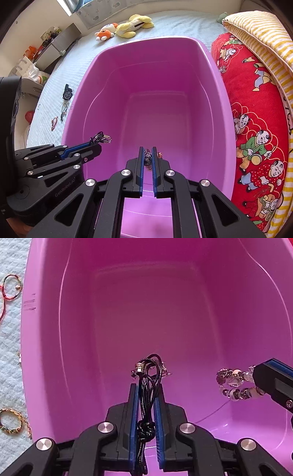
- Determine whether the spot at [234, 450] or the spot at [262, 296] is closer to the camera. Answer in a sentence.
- Out of the spot at [234, 450] and the spot at [262, 296], closest to the camera is the spot at [234, 450].
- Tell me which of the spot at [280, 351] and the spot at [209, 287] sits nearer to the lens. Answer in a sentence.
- Between the spot at [280, 351] and the spot at [209, 287], the one closer to the camera is the spot at [280, 351].
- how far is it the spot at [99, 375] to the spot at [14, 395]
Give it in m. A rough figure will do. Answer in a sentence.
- distance from the spot at [99, 375] to the spot at [14, 395] is roughly 0.15 meters
